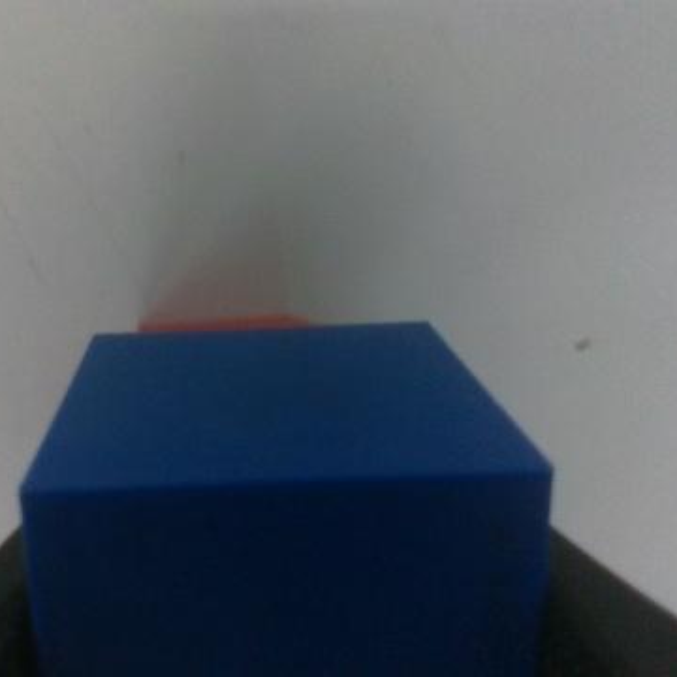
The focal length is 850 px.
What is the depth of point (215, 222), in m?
0.261
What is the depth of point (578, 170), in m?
0.274
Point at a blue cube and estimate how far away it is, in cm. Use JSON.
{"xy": [288, 482], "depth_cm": 10.2}
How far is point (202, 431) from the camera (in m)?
0.119
